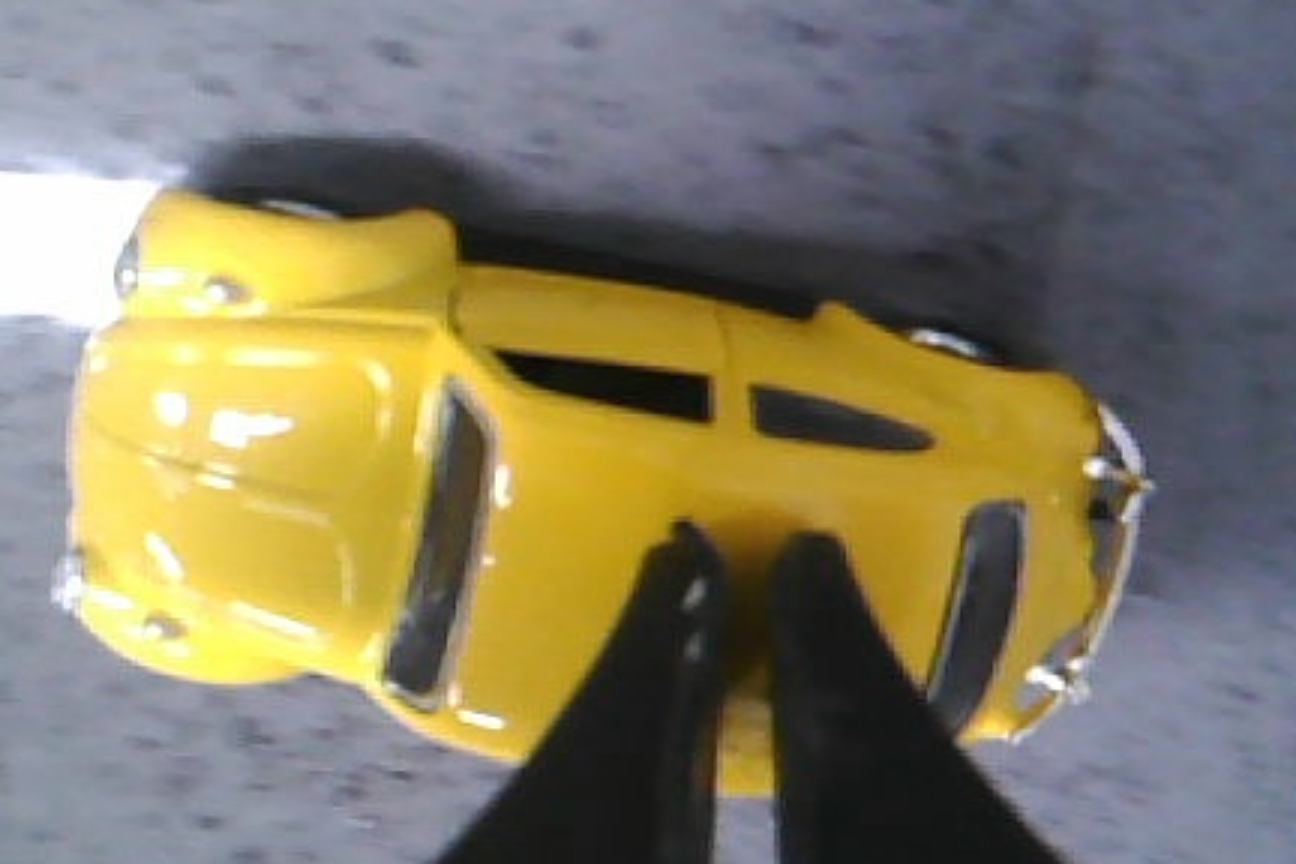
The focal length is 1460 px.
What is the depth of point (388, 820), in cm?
16.6
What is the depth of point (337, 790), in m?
0.165
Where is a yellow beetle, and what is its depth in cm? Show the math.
Position in the image: (388, 466)
Opposite edges: (76, 397), (1103, 629)
Span in the image = √((1103 − 76)² + (629 − 397)²) = 1053 px
Real span ≈ 9.7 cm
Depth = focal length × real span / span in the image = 1460 × 9.7 / 1053 = 13.4 cm
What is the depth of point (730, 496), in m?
0.122
